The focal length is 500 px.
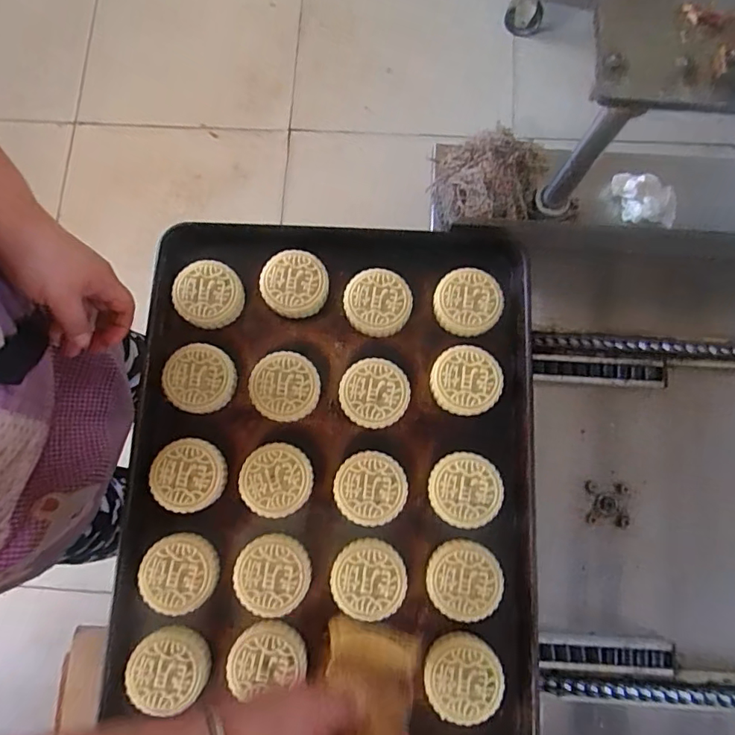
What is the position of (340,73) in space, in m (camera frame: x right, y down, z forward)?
(-0.076, -0.825, 1.405)

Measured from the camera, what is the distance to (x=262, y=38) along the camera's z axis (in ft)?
4.782

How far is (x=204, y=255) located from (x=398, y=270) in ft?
0.689

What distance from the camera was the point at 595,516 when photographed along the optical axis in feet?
1.743

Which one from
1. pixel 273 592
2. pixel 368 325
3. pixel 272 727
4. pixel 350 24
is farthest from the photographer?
pixel 350 24

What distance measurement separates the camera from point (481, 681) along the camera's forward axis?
45.9 centimetres

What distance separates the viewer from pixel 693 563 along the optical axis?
1.727 feet

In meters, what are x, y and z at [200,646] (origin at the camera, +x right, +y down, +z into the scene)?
(-0.158, 0.263, 0.472)

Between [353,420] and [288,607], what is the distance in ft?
0.611

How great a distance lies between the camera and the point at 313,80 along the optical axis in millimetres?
1416

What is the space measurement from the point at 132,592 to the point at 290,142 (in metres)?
1.185

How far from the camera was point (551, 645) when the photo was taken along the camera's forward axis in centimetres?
49.3

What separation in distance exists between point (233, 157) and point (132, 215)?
0.316 meters

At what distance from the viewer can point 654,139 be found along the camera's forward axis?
0.612m

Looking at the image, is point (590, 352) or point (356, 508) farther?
point (590, 352)

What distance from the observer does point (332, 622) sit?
0.475 metres

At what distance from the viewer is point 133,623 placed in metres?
0.484

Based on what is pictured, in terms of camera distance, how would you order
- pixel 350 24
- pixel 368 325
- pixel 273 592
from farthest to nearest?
pixel 350 24 → pixel 368 325 → pixel 273 592

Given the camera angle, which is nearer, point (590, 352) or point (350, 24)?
point (590, 352)

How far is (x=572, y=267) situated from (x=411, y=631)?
0.458 m

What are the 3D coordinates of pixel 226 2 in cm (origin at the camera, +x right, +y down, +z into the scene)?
(-41.3, -106.7, 146.5)

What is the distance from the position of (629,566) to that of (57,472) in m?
0.634
